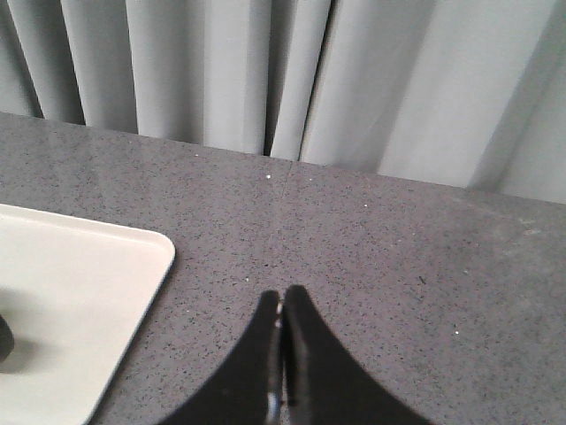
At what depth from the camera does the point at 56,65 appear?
624mm

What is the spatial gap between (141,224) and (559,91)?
53.8 centimetres

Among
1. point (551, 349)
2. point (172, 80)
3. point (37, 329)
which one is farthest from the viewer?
point (172, 80)

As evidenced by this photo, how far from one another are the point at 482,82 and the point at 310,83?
207mm

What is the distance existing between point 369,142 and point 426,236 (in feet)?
0.573

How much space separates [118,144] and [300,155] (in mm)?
258

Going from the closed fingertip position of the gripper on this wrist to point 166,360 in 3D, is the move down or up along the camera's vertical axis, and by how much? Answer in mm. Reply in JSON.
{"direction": "down", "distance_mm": 98}

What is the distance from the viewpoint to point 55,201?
1.659 feet

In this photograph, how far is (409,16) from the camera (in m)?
0.522

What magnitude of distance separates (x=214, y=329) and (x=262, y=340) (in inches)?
12.53

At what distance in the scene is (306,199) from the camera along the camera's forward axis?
1.809 ft

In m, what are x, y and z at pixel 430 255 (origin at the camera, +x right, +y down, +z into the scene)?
(0.168, 0.059, 0.489)

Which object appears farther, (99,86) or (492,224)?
(99,86)

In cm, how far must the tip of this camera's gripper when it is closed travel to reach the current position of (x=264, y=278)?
32.8

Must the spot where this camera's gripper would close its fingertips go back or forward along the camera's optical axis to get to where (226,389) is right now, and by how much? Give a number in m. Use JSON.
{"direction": "back", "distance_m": 0.047}

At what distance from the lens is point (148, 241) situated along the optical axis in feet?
1.501

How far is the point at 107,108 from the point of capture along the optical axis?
653 millimetres

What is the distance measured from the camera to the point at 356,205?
551 mm

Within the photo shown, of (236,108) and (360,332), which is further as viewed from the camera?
(236,108)

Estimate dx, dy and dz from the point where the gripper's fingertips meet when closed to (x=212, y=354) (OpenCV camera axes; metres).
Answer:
(-0.060, 0.096, 0.251)

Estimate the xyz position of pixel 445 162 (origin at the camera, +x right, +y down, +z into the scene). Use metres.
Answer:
(0.228, -0.055, 0.605)

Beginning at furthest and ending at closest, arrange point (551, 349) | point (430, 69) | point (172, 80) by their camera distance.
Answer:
1. point (172, 80)
2. point (430, 69)
3. point (551, 349)

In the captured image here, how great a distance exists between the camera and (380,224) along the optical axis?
52.6 cm

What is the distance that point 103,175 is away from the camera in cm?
55.5

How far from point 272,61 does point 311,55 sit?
0.058m

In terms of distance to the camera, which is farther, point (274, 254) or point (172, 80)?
point (172, 80)

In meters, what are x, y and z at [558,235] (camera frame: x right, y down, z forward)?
(0.341, 0.041, 0.539)
